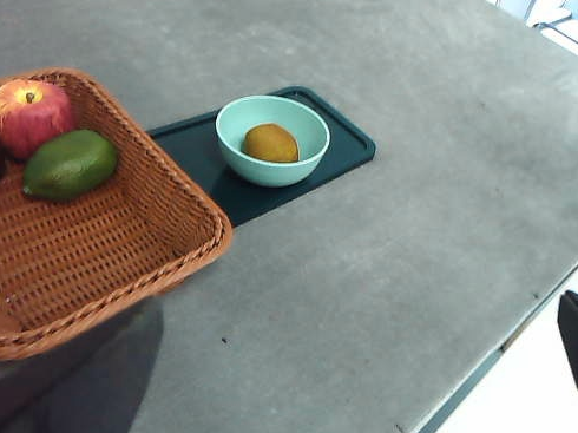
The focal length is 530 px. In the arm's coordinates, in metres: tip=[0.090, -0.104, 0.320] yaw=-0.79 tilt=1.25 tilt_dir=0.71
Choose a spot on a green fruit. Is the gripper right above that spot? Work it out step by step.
Green fruit: pixel (70, 163)
Where the gripper would land: below the picture
Error right in the picture ≈ -0.211 m
Error up in the picture ≈ 0.295 m
Picture right, in the arm's axes = (cos(yaw), sin(yaw)) = (cos(-0.79), sin(-0.79)) = (0.704, -0.710)
Picture up, in the arm's axes = (-sin(yaw), cos(yaw)) = (0.710, 0.704)
Move = error right * picture right + error up * picture up = -0.211 * (0.704, -0.710) + 0.295 * (0.710, 0.704) = (0.061, 0.357) m
New position = tip + move = (0.090, -0.104) + (0.061, 0.357) = (0.151, 0.253) m
Distance to move = sqrt(0.061^2 + 0.357^2) = 0.362 m
Lined up (within 0.02 m)? 0.362 >= 0.02, so no
